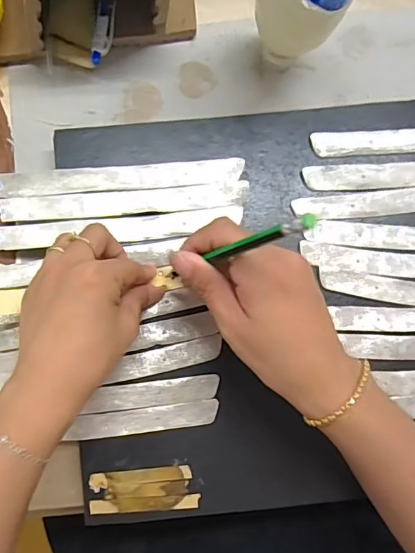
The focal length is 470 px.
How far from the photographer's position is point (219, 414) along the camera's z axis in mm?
347

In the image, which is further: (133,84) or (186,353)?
(133,84)

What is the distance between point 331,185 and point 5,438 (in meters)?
0.298

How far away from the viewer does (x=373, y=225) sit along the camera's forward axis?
38.1cm

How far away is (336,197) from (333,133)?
0.050 m

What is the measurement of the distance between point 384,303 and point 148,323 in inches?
7.11

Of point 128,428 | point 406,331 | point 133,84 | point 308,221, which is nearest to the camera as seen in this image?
point 308,221

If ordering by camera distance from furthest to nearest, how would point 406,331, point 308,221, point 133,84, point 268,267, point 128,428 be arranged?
1. point 133,84
2. point 406,331
3. point 128,428
4. point 268,267
5. point 308,221

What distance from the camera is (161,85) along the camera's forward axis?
41.0 centimetres

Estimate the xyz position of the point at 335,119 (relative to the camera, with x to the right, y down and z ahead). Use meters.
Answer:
(0.098, -0.120, 0.396)

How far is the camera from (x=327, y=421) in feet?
0.914

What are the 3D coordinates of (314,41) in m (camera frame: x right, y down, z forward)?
(0.073, -0.162, 0.363)

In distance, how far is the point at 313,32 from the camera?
0.358 m

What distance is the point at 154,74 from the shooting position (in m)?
0.410

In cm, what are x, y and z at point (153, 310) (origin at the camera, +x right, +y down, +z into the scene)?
(-4.1, 2.6, 35.3)

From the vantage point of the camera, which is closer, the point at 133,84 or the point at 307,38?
the point at 307,38

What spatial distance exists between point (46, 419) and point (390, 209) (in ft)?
0.978

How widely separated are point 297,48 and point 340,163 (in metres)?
0.088

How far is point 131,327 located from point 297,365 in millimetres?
107

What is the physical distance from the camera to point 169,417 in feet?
1.112

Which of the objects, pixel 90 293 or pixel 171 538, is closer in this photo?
pixel 90 293

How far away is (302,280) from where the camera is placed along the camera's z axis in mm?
280

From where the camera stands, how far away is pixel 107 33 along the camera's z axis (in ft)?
1.289
